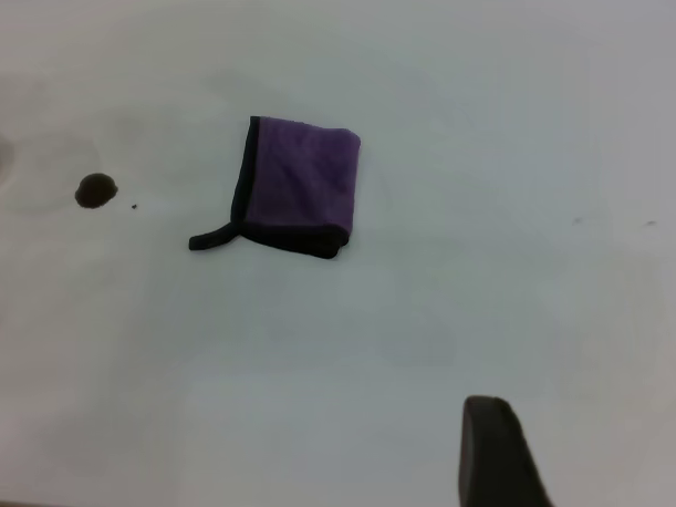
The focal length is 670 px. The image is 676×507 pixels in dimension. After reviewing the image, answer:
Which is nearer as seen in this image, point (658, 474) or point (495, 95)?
point (658, 474)

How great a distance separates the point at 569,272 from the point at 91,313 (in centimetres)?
37.5

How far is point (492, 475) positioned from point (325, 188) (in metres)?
0.48

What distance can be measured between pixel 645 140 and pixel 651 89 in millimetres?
58

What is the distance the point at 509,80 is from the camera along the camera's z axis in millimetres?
631

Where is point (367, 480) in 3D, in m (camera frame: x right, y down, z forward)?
(0.020, 0.155, 0.459)

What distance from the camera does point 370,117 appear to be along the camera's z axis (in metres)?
0.62

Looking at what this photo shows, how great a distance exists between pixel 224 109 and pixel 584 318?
36.3 centimetres

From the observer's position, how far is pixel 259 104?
627 mm

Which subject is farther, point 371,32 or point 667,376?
point 371,32

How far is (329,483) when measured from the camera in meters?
0.46

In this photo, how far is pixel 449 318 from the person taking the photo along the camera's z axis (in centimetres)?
51.9

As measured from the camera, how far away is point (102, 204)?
577 millimetres

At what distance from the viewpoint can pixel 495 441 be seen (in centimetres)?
10.5

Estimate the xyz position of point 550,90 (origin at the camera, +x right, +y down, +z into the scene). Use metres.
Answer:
(0.195, -0.150, 0.623)

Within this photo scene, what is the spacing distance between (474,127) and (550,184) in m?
0.09

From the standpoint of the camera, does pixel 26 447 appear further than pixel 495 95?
No

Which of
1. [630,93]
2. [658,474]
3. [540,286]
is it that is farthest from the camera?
[630,93]

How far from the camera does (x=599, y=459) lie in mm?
464

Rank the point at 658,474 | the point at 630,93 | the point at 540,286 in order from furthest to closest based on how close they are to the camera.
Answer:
the point at 630,93
the point at 540,286
the point at 658,474

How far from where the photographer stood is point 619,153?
588 mm

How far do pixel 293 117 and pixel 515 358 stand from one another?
0.952 ft

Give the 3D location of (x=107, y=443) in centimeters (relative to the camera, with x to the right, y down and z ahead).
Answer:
(-16.1, 13.3, 47.2)
